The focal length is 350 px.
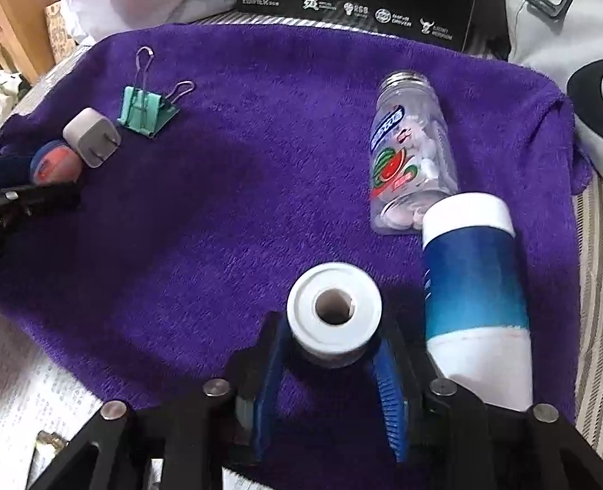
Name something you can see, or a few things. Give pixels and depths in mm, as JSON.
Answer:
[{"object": "towel", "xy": [221, 201], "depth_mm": 161}, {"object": "tube", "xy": [477, 297], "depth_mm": 92}]

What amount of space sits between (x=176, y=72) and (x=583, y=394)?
30.5 centimetres

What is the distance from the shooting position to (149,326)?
0.135m

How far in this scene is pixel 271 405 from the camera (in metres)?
0.080

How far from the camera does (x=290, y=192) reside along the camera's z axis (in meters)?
0.158

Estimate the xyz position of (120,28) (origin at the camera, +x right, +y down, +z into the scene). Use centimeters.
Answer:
(-18.6, -21.0, 25.7)

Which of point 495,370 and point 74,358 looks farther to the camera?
point 74,358

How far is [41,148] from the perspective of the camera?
175 millimetres

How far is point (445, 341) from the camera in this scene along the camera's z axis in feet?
0.305

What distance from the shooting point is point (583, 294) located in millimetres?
122

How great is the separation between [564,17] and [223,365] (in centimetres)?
24.9

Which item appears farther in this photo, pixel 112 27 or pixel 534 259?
pixel 112 27

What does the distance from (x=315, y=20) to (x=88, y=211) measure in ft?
0.756

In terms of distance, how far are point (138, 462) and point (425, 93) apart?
16.9cm

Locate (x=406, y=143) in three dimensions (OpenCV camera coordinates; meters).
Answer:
(0.040, -0.039, 0.122)

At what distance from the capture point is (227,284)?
14.0 cm

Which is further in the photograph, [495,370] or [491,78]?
[491,78]

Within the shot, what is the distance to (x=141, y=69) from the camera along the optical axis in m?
0.217
